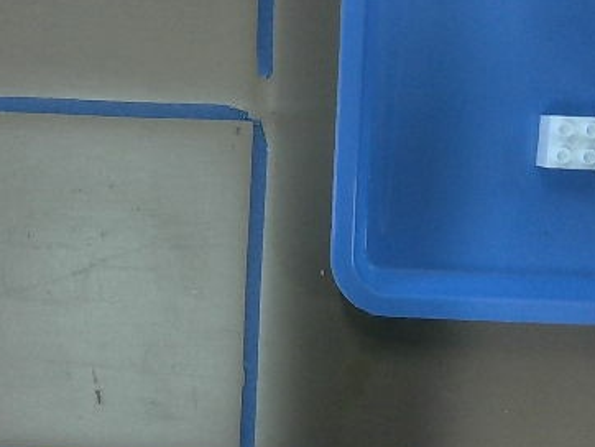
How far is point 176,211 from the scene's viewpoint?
0.49 meters

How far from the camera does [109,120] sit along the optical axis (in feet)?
1.58

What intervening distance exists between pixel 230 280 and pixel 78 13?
195 millimetres

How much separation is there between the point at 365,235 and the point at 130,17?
20.2 centimetres

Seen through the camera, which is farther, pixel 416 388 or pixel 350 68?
pixel 416 388

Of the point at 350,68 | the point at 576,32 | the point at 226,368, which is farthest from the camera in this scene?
the point at 226,368

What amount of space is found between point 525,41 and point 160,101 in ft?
0.75

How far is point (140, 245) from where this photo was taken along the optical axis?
498mm

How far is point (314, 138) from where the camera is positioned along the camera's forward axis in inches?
19.22

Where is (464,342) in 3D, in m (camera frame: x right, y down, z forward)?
(0.108, 0.078, 0.513)

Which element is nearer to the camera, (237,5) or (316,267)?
(237,5)

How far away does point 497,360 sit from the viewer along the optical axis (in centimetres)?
51.5

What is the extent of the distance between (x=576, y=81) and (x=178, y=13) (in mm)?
249

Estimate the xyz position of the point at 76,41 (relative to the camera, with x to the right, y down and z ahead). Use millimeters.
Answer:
(-139, -114, 473)

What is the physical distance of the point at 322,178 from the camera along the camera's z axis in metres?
0.49

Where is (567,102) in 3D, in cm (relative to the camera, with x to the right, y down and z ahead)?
(16.7, -7.5, 48.6)

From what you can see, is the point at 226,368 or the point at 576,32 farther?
the point at 226,368

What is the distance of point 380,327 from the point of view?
0.51m

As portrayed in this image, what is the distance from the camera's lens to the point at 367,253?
1.637 ft

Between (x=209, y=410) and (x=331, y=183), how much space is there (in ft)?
0.57

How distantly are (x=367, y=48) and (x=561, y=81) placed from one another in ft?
0.40

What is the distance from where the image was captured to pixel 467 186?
1.628ft

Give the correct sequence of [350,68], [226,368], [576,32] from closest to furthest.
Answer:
1. [350,68]
2. [576,32]
3. [226,368]
